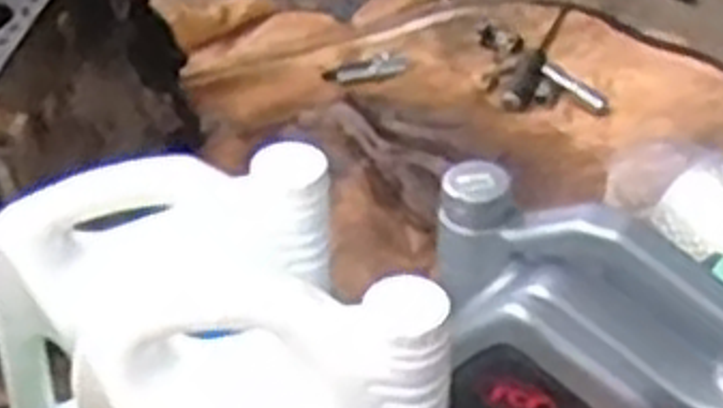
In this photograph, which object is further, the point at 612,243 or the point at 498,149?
the point at 498,149

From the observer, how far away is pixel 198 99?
139.8 cm

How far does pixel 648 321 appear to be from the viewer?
2.708 feet

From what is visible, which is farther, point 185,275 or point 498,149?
point 498,149

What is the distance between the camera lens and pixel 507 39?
153.1cm

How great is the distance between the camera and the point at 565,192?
125.5cm

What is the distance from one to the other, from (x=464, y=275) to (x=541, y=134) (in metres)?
0.562

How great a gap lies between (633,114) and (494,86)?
6.32 inches

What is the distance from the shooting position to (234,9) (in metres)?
1.569

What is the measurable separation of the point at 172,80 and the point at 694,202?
52.9 centimetres

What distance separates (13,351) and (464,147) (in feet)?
1.921

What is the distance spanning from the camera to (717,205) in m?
1.110

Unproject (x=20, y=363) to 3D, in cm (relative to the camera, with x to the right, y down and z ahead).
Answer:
(-23.6, 11.0, 93.2)

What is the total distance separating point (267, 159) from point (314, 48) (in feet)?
2.229

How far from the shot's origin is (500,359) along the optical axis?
831 mm

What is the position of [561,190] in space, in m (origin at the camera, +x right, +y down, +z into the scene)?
(0.192, -0.013, 1.267)

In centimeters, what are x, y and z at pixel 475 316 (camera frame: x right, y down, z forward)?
(7.1, 7.1, 83.0)

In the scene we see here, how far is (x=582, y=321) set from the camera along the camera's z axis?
32.11 inches

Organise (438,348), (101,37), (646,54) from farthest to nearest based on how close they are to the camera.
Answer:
(646,54) > (101,37) > (438,348)

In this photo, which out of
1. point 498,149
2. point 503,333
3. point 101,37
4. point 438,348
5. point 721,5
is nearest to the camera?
point 438,348

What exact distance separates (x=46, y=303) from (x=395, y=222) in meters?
0.430

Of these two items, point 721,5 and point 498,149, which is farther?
point 721,5

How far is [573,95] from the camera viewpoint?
4.677 ft
